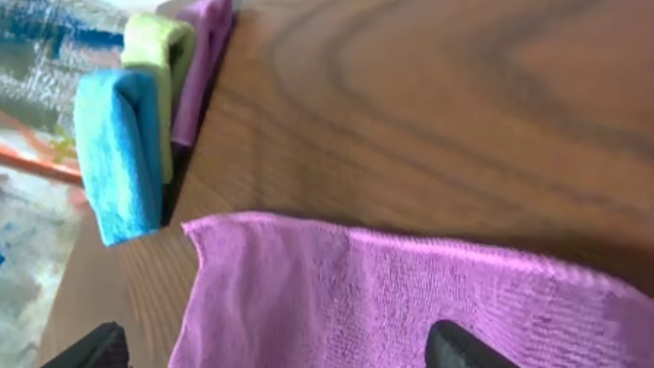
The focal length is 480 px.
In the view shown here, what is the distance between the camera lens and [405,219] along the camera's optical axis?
19.3 cm

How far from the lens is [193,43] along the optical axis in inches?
16.54

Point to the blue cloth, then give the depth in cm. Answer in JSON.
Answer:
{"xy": [118, 151], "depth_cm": 39.9}

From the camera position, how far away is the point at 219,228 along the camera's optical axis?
0.32 metres

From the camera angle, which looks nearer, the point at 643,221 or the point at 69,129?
the point at 643,221

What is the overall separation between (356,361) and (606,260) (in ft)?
0.32

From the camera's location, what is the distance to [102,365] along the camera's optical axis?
7.7 cm

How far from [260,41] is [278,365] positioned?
24.0 centimetres

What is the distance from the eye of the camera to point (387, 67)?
22.8 cm

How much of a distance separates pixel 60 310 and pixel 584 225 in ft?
2.60

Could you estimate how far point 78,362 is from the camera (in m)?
0.07

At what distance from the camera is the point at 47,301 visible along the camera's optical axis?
1020 mm

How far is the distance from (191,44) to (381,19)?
0.24 meters

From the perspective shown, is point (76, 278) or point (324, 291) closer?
point (324, 291)

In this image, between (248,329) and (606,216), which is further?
(248,329)

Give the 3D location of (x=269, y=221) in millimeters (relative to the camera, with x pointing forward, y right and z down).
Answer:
(274, -34, 22)

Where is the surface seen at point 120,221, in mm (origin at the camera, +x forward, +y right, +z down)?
(428, -195, 35)

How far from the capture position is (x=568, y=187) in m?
0.15
